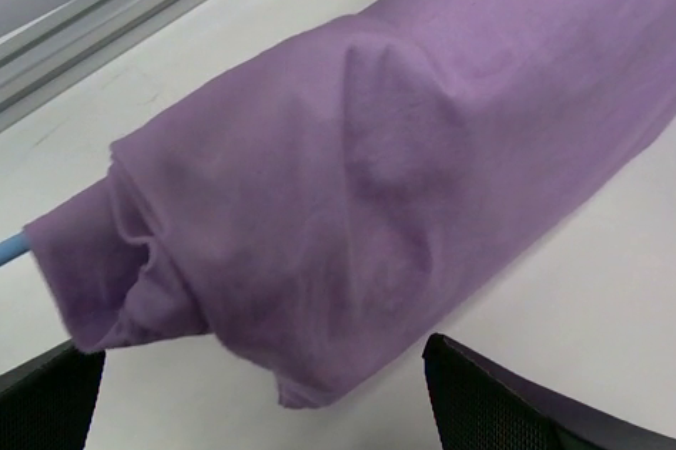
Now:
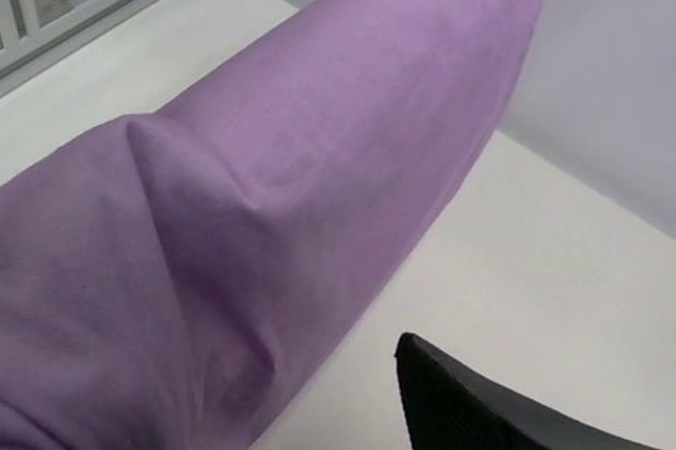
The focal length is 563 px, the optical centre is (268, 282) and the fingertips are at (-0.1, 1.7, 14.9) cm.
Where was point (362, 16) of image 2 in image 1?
out of view
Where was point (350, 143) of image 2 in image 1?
[554, 43]
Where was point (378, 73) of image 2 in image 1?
out of view
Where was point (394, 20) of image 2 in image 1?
out of view
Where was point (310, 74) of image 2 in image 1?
out of view
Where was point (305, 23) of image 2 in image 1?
out of view
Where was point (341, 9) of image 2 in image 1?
out of view
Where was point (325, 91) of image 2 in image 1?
out of view
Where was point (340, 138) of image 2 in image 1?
[544, 37]
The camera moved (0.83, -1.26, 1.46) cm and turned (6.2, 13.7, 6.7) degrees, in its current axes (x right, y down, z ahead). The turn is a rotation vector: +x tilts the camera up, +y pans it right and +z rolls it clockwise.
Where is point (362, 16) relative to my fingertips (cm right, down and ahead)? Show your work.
Match in image 1: out of view, so can't triangulate
Depth: about 15.4 cm
Right of the camera = (x - centre x) * depth / focal length = (362 - 268) * 15.4 / 563 = 2.6 cm
Down from the camera = (y - centre y) * depth / focal length = (16 - 282) * 15.4 / 563 = -7.3 cm
Offset = (right, down, depth) - fingertips = (2.6, -7.3, 15.4) - (-0.1, 1.7, 14.9) = (2.7, -9.0, 0.5) cm
Between the fingers? no
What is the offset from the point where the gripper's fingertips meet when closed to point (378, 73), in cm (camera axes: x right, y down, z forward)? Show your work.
Match in image 1: out of view, so can't triangulate
Depth: about 15.3 cm
Right of the camera = (x - centre x) * depth / focal length = (378 - 268) * 15.3 / 563 = 3.0 cm
Down from the camera = (y - centre y) * depth / focal length = (73 - 282) * 15.3 / 563 = -5.7 cm
Offset = (right, down, depth) - fingertips = (3.0, -5.7, 15.3) - (-0.1, 1.7, 14.9) = (3.1, -7.4, 0.4) cm
Between the fingers? no
